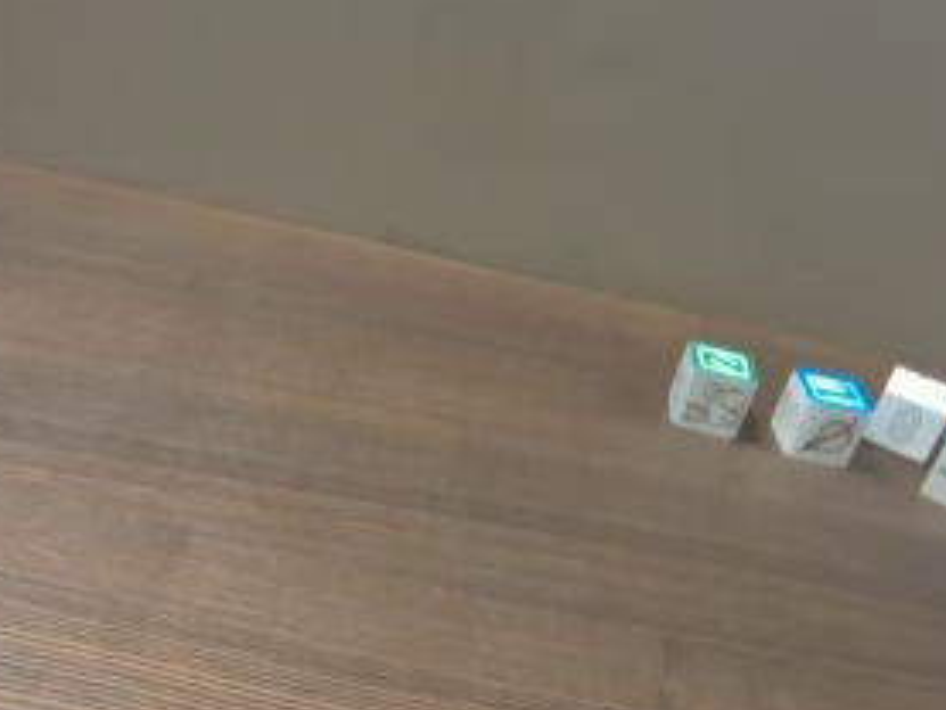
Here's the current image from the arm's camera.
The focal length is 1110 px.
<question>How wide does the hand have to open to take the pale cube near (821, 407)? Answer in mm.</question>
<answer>38 millimeters.</answer>
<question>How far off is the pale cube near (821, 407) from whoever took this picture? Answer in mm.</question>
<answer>487 millimeters.</answer>
